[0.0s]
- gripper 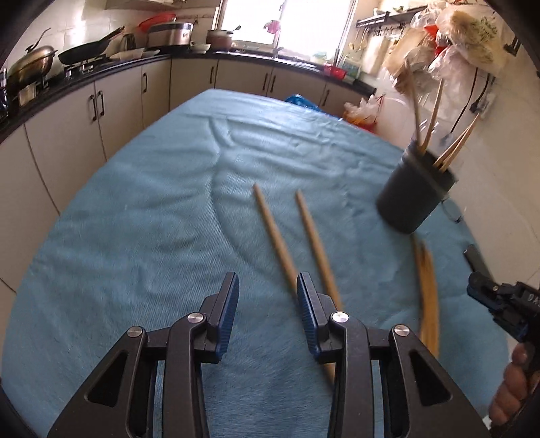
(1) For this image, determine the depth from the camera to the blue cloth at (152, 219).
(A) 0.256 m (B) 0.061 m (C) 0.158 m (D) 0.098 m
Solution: C
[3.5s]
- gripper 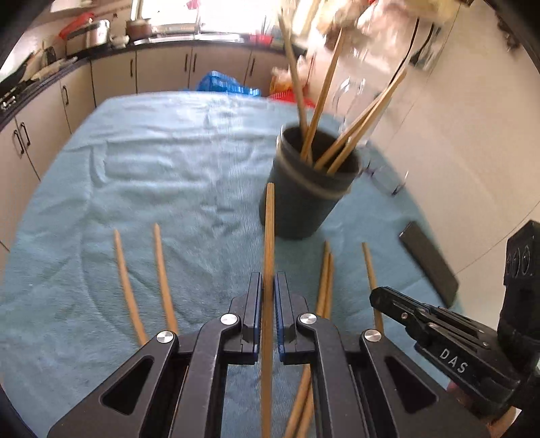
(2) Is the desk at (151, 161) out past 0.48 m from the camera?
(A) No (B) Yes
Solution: A
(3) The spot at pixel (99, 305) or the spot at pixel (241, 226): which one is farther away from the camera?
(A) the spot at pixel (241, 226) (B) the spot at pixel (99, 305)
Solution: A
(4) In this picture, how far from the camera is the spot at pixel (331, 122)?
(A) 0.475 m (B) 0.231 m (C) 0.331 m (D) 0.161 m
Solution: A
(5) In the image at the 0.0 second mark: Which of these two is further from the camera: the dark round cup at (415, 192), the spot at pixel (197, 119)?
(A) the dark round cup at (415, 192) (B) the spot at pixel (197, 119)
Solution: B
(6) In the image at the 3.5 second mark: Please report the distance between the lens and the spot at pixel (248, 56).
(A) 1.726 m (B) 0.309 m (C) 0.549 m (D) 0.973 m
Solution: D
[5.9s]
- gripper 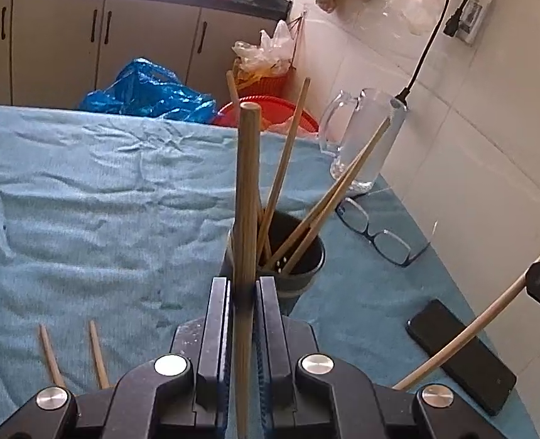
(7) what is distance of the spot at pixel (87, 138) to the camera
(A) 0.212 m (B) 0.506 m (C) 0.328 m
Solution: B
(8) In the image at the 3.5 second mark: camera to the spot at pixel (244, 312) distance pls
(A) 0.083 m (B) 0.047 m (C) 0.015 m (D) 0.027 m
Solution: A
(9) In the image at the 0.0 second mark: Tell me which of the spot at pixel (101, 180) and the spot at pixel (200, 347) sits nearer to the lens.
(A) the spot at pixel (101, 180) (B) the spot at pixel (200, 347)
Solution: B
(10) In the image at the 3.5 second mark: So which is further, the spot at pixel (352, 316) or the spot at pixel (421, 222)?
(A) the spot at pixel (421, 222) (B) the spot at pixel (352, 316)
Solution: A
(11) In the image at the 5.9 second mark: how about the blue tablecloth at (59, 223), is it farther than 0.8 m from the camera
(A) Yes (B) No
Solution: B
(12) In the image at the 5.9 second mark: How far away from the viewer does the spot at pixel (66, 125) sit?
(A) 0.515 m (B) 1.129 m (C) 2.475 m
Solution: A
